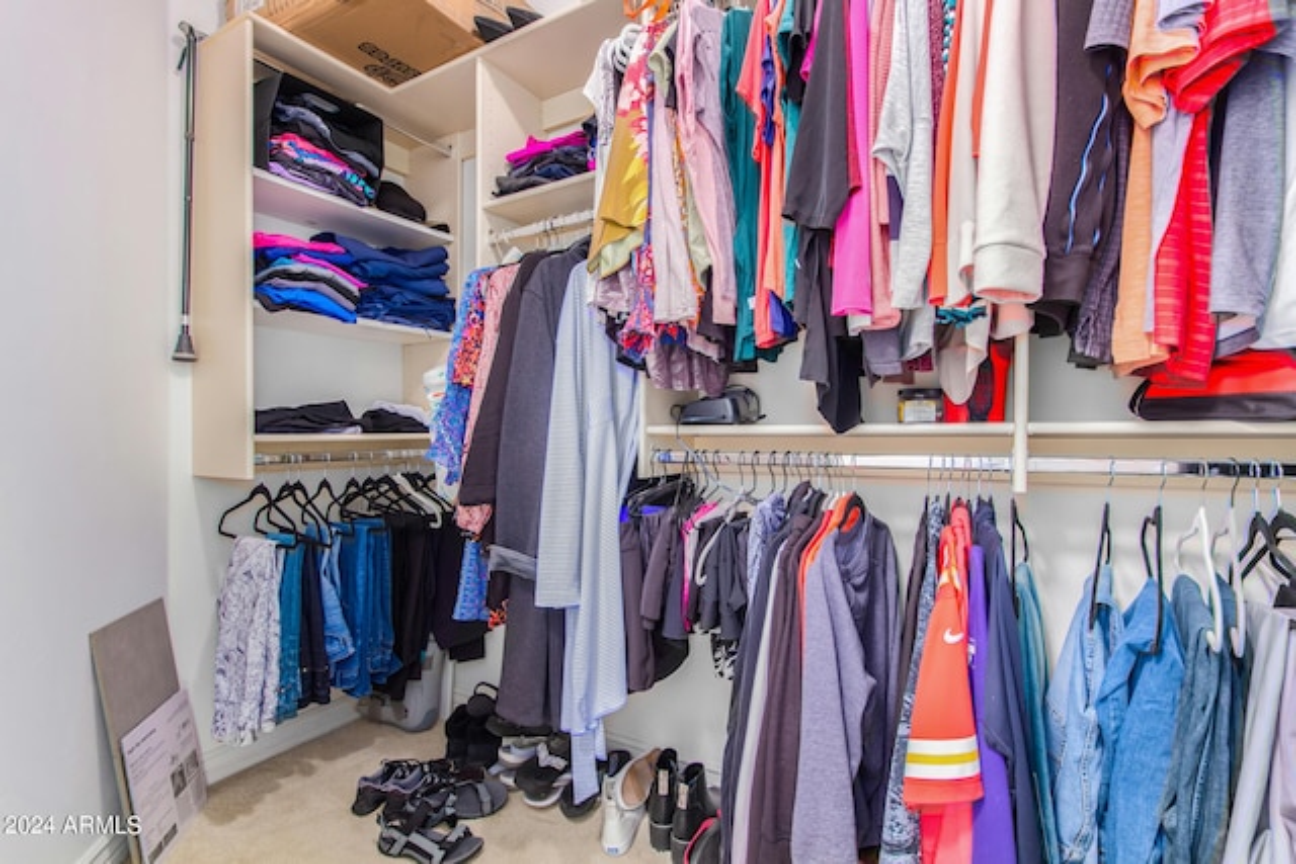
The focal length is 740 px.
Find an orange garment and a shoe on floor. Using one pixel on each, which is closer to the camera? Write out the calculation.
Orange garment: pixel (944, 688), depth ≈ 110.0 cm
Shoe on floor: pixel (663, 800), depth ≈ 161.2 cm
Compare the depths: 110.0 < 161.2
Answer: orange garment
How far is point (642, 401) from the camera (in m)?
1.540
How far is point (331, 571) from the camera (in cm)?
189.3
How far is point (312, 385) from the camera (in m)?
2.095
